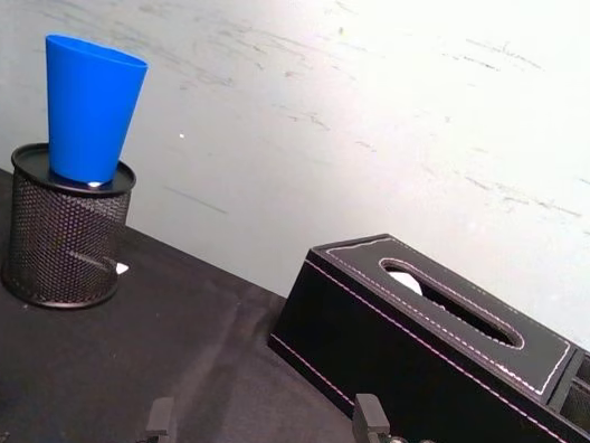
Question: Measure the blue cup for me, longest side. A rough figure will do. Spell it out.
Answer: nine centimetres

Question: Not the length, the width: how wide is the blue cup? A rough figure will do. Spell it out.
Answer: five centimetres

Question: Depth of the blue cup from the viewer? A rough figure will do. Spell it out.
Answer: twenty-six centimetres

